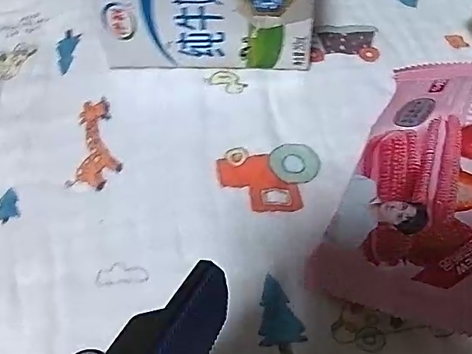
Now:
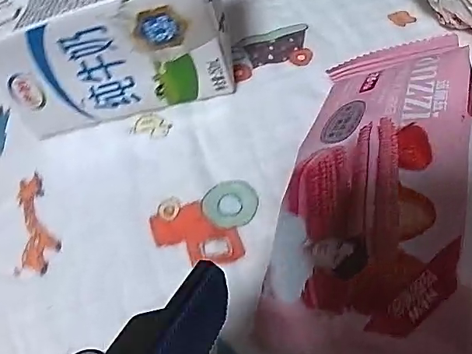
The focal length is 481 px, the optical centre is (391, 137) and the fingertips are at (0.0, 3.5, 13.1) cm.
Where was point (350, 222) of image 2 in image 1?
[415, 190]
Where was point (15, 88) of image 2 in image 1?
[109, 15]
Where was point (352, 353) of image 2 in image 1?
[398, 298]
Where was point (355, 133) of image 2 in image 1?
[426, 122]
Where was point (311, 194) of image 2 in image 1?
[384, 164]
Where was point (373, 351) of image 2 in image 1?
[417, 297]
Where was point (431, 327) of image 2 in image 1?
out of view
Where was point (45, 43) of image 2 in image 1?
out of view
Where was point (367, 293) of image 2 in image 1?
[422, 249]
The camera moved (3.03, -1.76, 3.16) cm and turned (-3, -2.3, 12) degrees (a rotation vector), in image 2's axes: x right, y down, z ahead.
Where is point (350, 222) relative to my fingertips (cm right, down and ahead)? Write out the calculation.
In image 1: (415, 190)
Lens distortion: small
Corrected for the turn = (415, 190) rotated by (3, 2.3, -12) degrees = (442, 157)
Parallax in x = 442 − 350 = 92 px
Pixels from centre = 442 − 391 = 51 px
Depth = (focal length × move right − pixels from centre × move ahead) ÷ parallax = (481 × 3.03 − 51 × 3.16) ÷ 92 = (1457.43 − 161.16) ÷ 92 = 1296.27 ÷ 92 = 14.1 cm
Right of the camera = (x − centre x) × depth ÷ focal length = (350 − 391) × 14.1 ÷ 481 = -1.2 cm
Down from the camera = (y − centre y) × depth ÷ focal length = (222 − 137) × 14.1 ÷ 481 = 2.5 cm
From the fingertips = (right, down, depth) − fingertips = (-1.2, 2.5, 14.1) − (0.0, 3.5, 13.1) = (-1.2, -1.0, 1.0) cm
Would closing now pinch that exact spot? maybe
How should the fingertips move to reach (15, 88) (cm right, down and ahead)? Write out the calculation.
In image 1: (109, 15)
Lens distortion: too large to triangulate
Depth by eye ≈ 16.1 cm
Right of the camera ≈ -16.4 cm
Down from the camera ≈ -2.1 cm
From the fingertips = (right, down, depth) − fingertips = (-16.4, -2.1, 16.1) − (0.0, 3.5, 13.1) = (-16.4, -5.6, 3.0) cm
Would closing now pinch that exact spot? no
